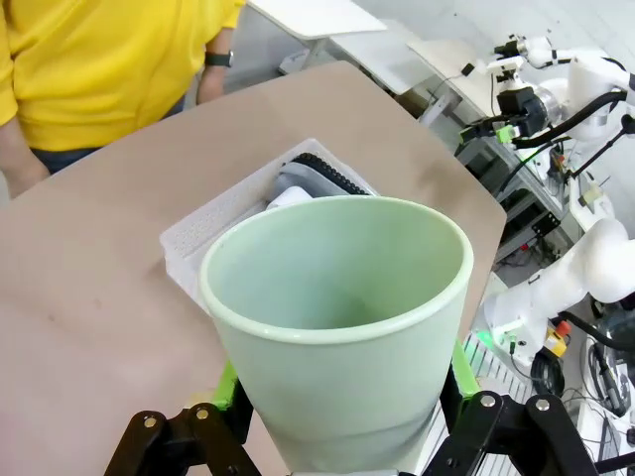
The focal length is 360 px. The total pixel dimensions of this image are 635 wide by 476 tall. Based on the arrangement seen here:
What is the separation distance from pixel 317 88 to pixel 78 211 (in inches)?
23.01

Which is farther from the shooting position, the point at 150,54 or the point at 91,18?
the point at 150,54

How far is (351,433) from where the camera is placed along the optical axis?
9.0 centimetres

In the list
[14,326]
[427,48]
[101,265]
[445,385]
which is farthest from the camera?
[427,48]

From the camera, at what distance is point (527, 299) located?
541 mm

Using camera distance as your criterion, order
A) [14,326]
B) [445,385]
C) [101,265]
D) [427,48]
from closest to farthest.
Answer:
[445,385] → [14,326] → [101,265] → [427,48]

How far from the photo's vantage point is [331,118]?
0.73 meters

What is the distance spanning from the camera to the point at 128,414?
1.003 ft

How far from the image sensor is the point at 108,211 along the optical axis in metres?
0.42

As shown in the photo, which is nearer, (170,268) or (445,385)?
(445,385)

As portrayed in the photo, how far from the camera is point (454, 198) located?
2.410 ft

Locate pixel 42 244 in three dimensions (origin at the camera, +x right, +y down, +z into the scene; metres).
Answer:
(-0.348, 0.001, 0.361)

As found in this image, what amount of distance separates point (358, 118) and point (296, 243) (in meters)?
0.71

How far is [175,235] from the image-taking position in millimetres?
361

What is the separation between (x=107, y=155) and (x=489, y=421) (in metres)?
0.57

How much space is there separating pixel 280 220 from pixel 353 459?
8.3cm

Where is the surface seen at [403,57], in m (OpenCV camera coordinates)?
(0.415, -0.909, 1.559)

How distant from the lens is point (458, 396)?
0.10m

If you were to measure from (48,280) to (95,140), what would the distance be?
27.4 cm

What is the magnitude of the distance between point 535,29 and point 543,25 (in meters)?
0.08

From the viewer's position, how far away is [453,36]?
2.63 metres

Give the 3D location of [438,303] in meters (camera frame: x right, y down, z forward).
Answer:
(0.027, 0.013, 0.076)

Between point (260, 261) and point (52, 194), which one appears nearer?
point (260, 261)
